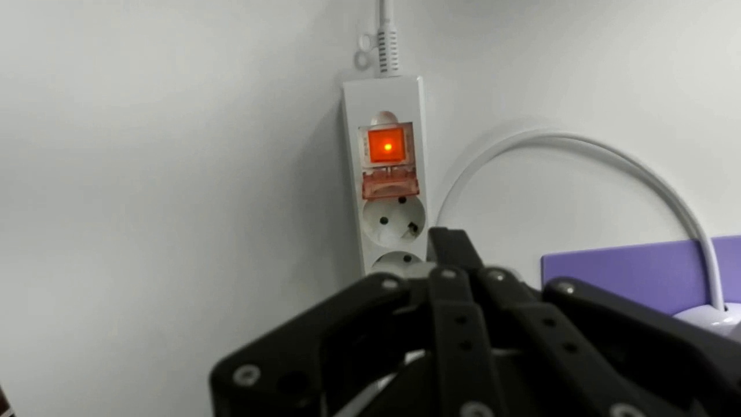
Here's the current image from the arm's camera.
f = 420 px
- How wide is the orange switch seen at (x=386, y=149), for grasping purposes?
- 2.3 centimeters
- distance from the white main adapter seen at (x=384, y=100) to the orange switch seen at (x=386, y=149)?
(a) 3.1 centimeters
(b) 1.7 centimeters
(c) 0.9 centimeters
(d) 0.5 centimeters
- a
